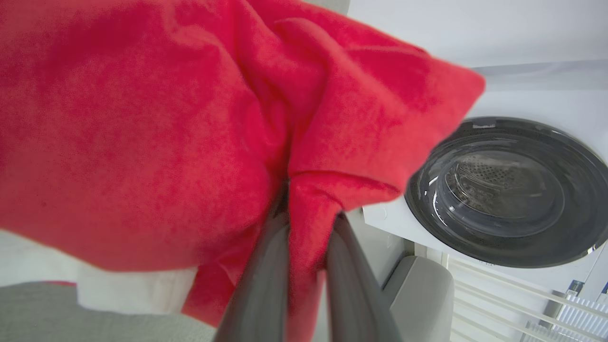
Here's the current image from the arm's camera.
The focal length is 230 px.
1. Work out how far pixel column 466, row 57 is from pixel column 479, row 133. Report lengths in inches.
Close to 7.7 in.
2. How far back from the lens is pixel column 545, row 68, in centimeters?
About 44.9 cm.
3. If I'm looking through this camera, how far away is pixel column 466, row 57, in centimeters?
That's 55.6 cm.
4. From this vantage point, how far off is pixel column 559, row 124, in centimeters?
43.8 cm, roughly.
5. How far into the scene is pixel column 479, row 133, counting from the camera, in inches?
Its depth is about 20.5 in.
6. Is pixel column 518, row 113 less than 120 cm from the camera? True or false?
True
